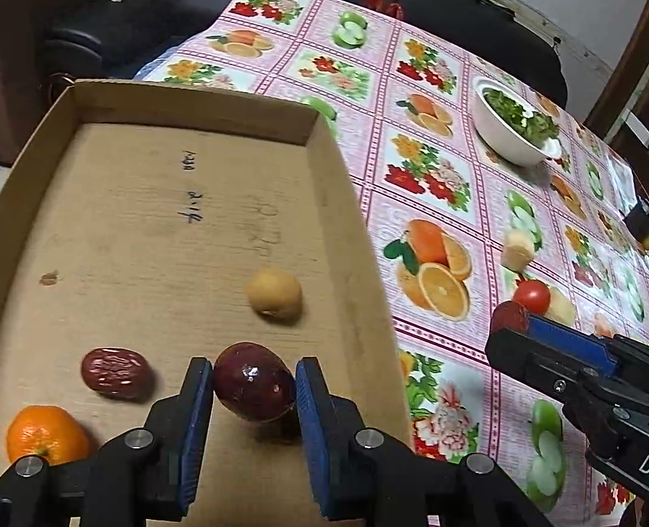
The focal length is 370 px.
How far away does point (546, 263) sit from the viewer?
0.34 metres

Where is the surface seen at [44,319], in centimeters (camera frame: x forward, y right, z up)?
(14.8, -14.1, -2.9)

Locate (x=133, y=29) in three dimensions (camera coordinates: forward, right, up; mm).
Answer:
(974, -616, 834)

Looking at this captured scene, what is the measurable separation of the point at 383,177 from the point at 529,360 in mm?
225

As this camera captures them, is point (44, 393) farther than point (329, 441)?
Yes

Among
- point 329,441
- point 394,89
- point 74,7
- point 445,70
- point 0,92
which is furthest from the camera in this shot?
point 74,7

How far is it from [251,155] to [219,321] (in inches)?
5.72

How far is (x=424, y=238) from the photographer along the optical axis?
29.0cm

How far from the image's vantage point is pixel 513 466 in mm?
197

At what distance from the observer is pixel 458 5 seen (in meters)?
1.18

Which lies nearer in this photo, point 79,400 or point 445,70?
point 79,400

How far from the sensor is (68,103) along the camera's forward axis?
0.697ft

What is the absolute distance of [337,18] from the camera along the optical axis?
459 millimetres

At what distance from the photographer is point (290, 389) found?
121 mm

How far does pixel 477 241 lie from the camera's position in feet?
1.03

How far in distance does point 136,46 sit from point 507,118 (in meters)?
1.19

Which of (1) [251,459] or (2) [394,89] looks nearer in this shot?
(1) [251,459]

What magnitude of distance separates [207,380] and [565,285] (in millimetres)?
370

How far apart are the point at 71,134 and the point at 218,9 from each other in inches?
50.82

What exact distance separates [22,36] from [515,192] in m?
1.38

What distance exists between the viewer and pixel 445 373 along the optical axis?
0.22m

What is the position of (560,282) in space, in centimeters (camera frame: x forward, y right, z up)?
(32.9, 24.8, -1.8)

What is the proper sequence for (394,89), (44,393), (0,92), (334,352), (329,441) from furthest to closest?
(0,92) → (394,89) → (334,352) → (44,393) → (329,441)
